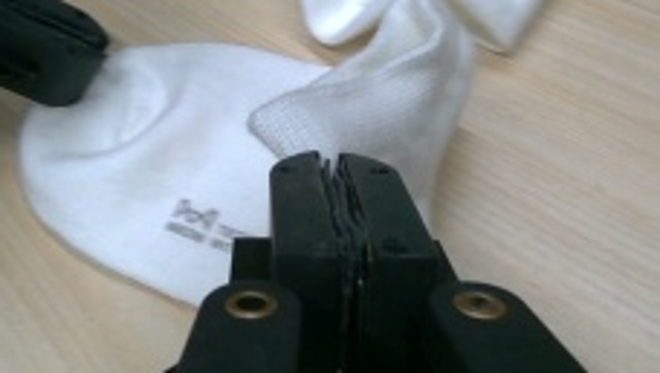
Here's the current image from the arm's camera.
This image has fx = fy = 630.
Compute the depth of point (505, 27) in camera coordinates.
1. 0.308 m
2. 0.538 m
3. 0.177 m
3.
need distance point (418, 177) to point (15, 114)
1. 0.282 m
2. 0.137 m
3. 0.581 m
2.
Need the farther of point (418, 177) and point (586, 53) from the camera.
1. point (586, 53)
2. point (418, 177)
1.
